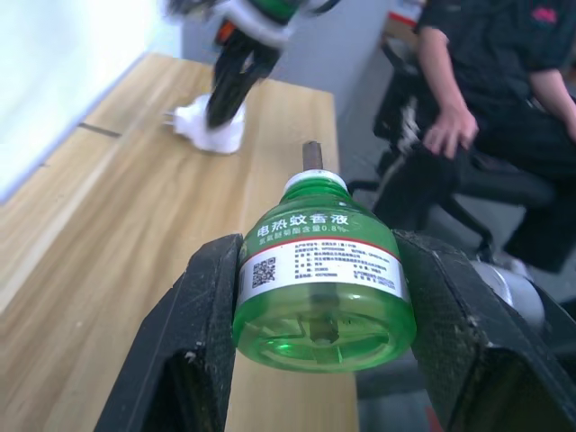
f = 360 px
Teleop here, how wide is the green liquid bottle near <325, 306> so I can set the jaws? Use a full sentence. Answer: The span of the green liquid bottle near <325, 306> from edge to edge is 3.5 centimeters.
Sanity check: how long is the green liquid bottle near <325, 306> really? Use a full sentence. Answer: The true length of the green liquid bottle near <325, 306>, not its pixel size, is 5.3 centimeters.
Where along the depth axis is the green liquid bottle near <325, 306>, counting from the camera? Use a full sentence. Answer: Looking through the camera, the green liquid bottle near <325, 306> is about 6.4 centimeters away.
